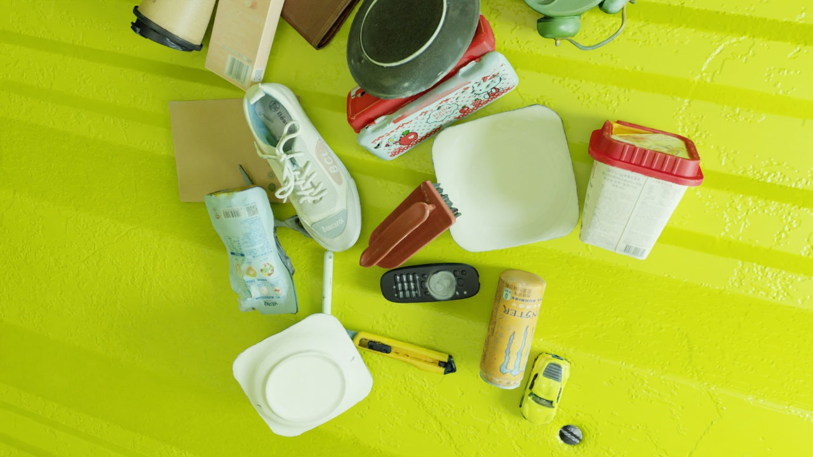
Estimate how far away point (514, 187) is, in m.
0.699
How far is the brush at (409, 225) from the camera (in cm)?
73.3
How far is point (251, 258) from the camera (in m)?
0.806
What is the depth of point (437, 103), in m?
0.662
